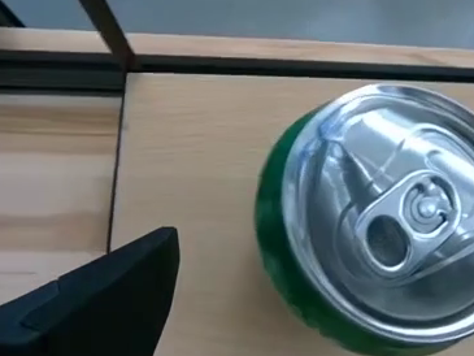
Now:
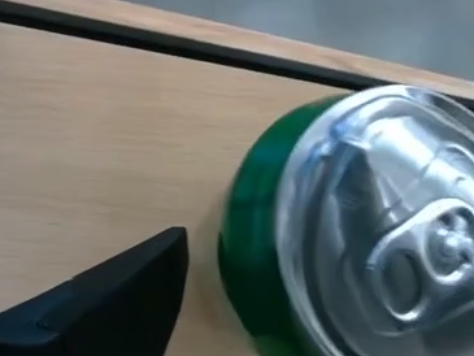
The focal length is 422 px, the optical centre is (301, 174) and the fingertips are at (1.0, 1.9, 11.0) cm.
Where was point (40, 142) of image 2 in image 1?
[189, 163]
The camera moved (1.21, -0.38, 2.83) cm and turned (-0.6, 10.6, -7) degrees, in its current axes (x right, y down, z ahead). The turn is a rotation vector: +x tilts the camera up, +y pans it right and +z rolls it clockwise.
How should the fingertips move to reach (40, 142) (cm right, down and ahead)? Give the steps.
Match in image 1: (189, 163)
Lens distortion: small
With the camera's turn undone = (189, 163) rotated by (0.6, -10.6, 7) degrees = (103, 138)
Shift in x = 103 - 40 = 63 px
Pixels from centre = 103 - 301 = -198 px
Depth = (focal length × move right - pixels from centre × move ahead) / shift = (422 × 1.21 - (-198) × 2.83) / 63 = (510.62 - (-560.34)) / 63 = 1070.96 / 63 = 17.0 cm
Right of the camera = (x - centre x) × depth / focal length = (40 - 301) × 17.0 / 422 = -10.5 cm
Down from the camera = (y - centre y) × depth / focal length = (142 - 174) × 17.0 / 422 = -1.3 cm
From the fingertips = (right, down, depth) - fingertips = (-10.5, -1.3, 17.0) - (1.0, 1.9, 11.0) = (-11.5, -3.2, 6.0) cm
Between the fingers? no
